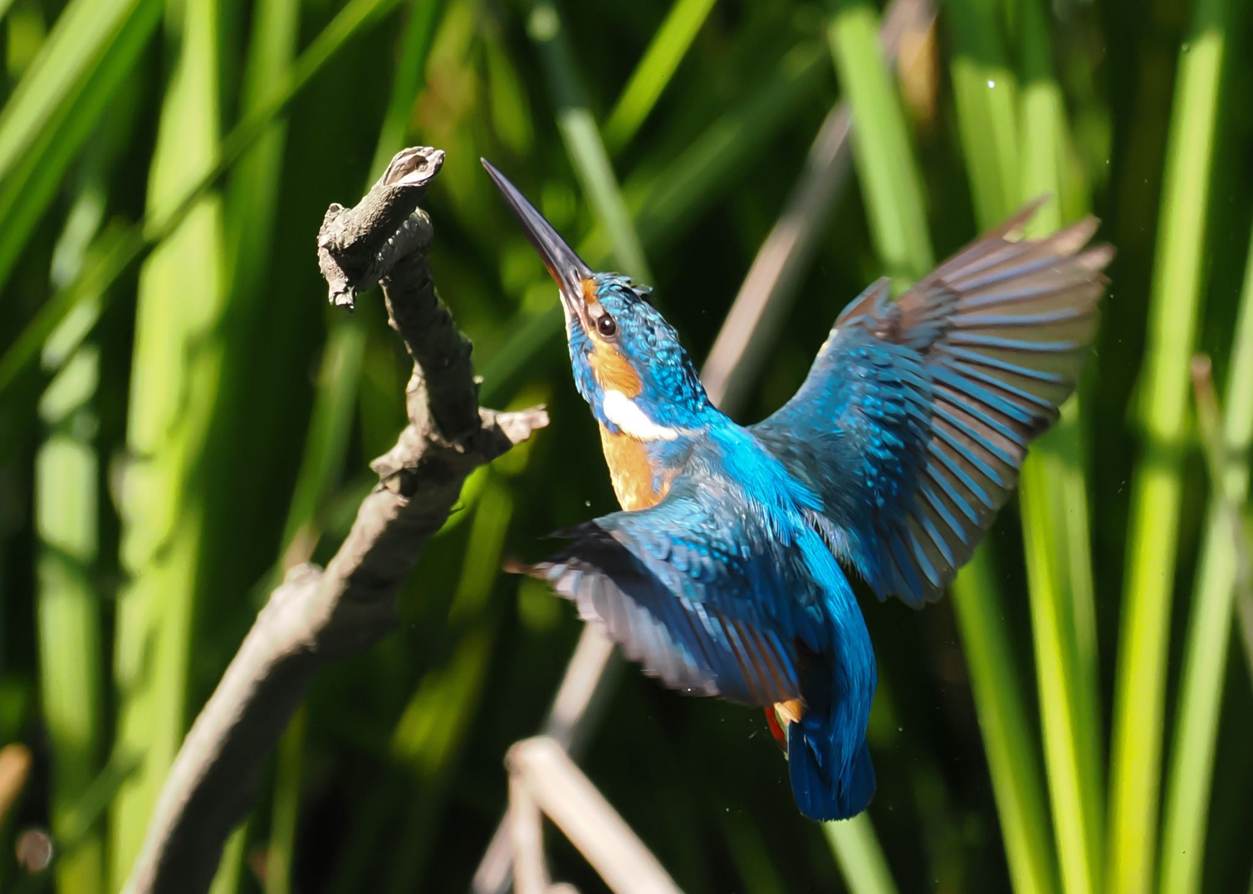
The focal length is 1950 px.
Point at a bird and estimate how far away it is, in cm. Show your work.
Pixel: (814, 480)
Edge pixels: (618, 645), (1094, 229)
Apparent size = sqrt((1094 - 618)^2 + (645 - 229)^2) = 632 px
Real size ≈ 14.0 cm
Distance = focal length * real size / apparent size = 1950 * 14.0 / 632 = 43.2 cm
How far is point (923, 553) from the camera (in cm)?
46.2
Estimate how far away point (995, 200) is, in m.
0.594
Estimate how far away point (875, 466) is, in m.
0.470
